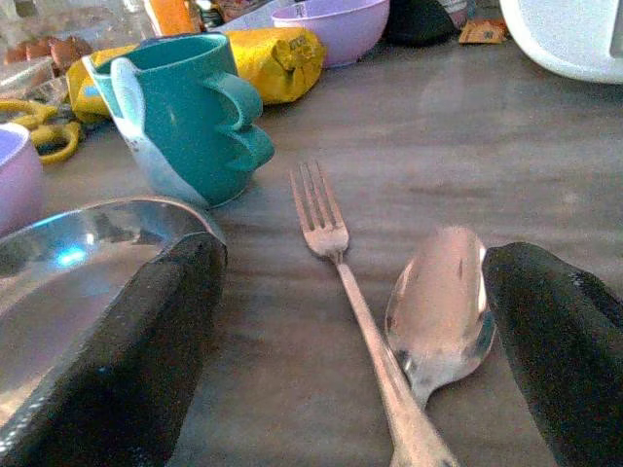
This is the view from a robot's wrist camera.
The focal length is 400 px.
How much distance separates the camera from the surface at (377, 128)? Around 31.6 centimeters.
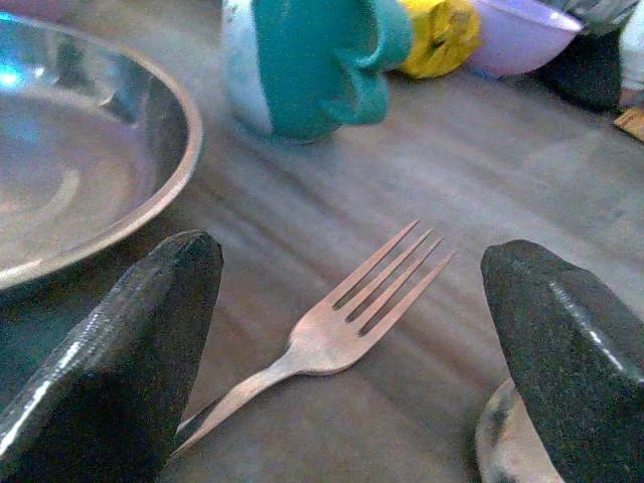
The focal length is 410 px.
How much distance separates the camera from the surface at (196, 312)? Around 8.2 centimeters.
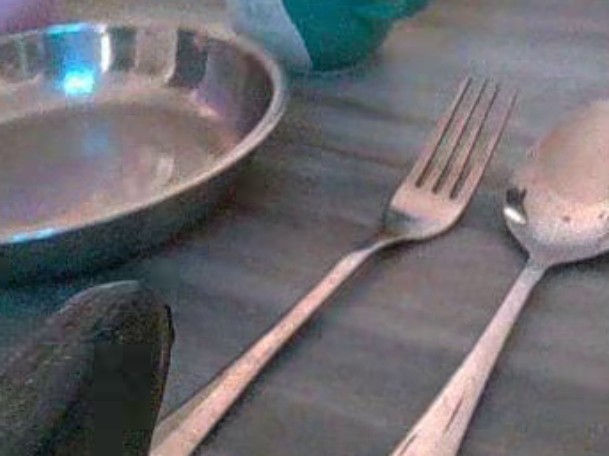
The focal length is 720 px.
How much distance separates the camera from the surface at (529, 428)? Around 16.0 centimeters.
